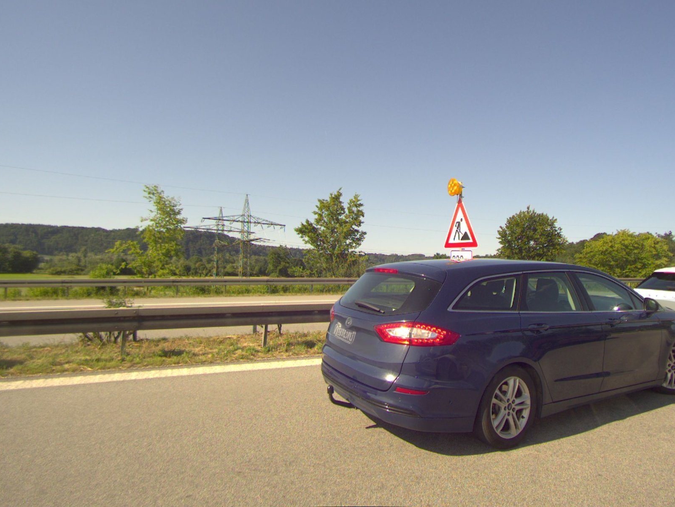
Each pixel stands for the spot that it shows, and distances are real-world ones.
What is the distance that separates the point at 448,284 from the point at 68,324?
4.94 metres

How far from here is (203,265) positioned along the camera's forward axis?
21816mm

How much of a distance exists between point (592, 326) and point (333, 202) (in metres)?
25.1

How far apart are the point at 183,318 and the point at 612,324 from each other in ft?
17.5

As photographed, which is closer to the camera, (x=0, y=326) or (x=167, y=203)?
(x=0, y=326)

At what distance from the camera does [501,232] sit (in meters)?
37.7

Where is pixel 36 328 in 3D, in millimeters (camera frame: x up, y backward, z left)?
(-913, -5497, 3800)

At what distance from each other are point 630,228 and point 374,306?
4526cm

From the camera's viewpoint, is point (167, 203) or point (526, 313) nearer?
point (526, 313)

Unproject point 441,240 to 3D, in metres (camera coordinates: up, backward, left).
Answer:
(0.28, -9.09, -2.31)

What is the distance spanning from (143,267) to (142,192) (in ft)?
12.8

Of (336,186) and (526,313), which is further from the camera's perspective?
(336,186)

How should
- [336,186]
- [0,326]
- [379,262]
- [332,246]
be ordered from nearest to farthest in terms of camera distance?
[379,262]
[0,326]
[332,246]
[336,186]

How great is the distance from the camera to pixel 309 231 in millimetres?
27285

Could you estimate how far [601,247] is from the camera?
40.2m

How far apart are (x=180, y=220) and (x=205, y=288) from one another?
390 centimetres

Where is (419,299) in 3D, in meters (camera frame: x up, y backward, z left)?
(-0.34, -3.15, -0.63)

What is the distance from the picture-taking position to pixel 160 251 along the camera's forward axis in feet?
72.0

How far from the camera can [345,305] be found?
3563 mm

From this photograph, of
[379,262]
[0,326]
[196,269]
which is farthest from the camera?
[196,269]

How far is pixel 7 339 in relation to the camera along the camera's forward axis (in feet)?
27.9

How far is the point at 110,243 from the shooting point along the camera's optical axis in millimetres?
21523

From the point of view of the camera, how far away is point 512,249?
38.9 m
